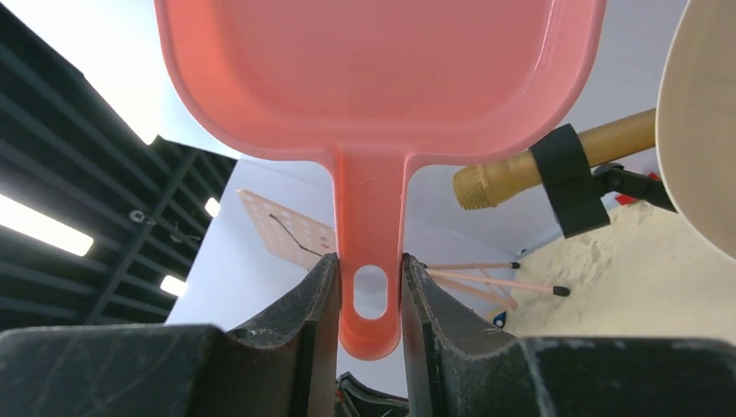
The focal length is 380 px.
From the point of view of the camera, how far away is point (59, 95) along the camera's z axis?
2.24 meters

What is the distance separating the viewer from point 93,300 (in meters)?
2.63

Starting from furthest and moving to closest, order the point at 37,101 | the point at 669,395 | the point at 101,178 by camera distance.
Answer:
the point at 101,178
the point at 37,101
the point at 669,395

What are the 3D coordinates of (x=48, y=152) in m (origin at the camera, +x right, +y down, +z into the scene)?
(-1.926, -0.361, 2.192)

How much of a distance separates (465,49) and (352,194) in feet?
0.23

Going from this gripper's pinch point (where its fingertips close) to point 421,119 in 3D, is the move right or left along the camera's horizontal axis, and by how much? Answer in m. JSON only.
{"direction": "right", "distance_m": 0.020}

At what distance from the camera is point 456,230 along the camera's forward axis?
1163 mm

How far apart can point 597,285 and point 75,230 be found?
2.98 metres

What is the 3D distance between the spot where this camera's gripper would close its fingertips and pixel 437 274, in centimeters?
72.7

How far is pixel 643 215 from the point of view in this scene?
57.6cm

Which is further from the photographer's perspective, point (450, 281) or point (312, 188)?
point (312, 188)

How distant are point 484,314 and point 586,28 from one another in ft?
3.47

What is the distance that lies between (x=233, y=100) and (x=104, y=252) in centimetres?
317.8

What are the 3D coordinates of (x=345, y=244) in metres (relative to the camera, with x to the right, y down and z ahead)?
(-0.011, 0.011, 0.139)

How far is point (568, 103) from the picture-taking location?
4.81 inches

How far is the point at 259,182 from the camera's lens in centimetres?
112.8

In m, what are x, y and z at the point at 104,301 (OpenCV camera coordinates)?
(-1.928, 0.620, 2.656)

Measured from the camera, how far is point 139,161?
106.62 inches

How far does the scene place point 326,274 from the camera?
11.6 centimetres

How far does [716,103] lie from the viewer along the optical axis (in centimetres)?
17.5

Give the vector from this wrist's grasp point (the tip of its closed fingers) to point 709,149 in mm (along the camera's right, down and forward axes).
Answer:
(153, -55, 20)

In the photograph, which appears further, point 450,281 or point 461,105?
point 450,281

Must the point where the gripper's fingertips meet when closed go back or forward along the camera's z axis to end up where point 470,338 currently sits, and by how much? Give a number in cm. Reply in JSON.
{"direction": "back", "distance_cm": 7.8}

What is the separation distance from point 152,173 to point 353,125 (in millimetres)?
3155

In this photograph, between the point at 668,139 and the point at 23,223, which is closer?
the point at 668,139

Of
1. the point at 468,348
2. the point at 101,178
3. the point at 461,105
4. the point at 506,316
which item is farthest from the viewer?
the point at 101,178

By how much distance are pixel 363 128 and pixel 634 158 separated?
23.65 inches
